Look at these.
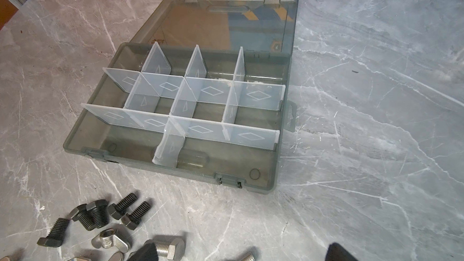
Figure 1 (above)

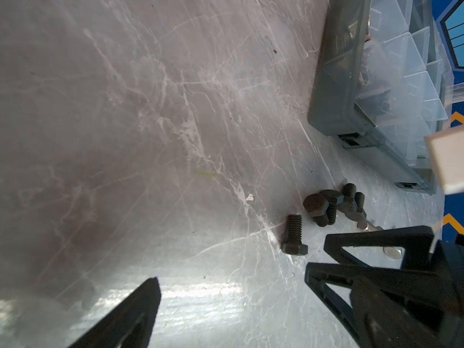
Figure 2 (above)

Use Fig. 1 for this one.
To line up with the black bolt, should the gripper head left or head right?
left
